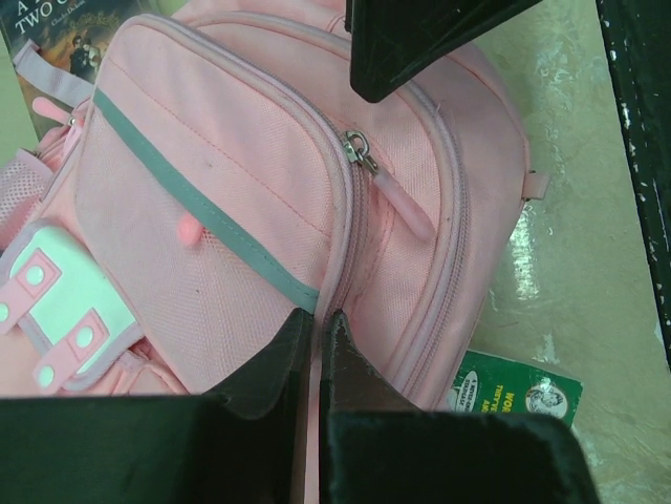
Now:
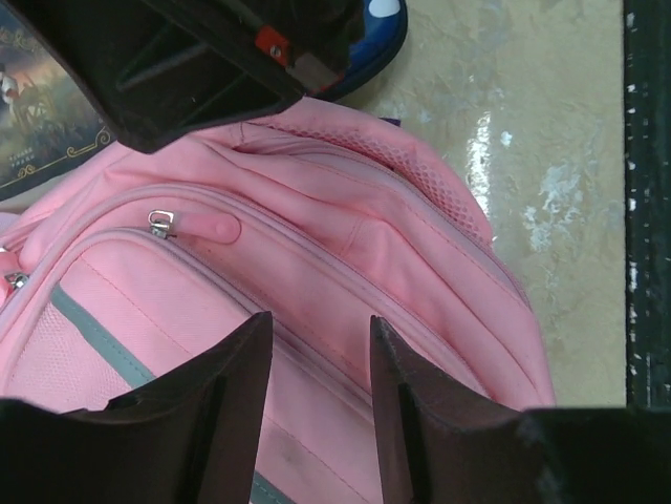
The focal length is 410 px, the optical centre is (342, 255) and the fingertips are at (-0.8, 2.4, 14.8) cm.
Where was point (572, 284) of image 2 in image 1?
[571, 133]
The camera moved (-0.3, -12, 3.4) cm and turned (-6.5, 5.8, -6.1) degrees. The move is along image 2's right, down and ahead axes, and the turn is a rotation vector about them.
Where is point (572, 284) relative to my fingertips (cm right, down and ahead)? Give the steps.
Match in image 1: (571, 133)
Lens distortion: small
Without the rotation = (571, 133) rotated by (6.5, -5.8, 6.1) degrees = (540, 111)
Shift in y = 111 - 284 = -173 px
Pixels from centre = 111 - 255 = -144 px
Depth = (focal length · move down - pixels from centre · move ahead) / shift = (410 · (-12) - (-144) · 3.4) / (-173) = (-4920 - (-489.6)) / (-173) = -4430.4 / (-173) = 25.6 cm
Right of the camera ≈ 14.6 cm
Down from the camera ≈ 1.8 cm
Offset = (right, down, depth) - fingertips = (14.6, 1.8, 25.6) - (-0.8, 2.4, 14.8) = (15.4, -0.6, 10.8) cm
Between the fingers? no
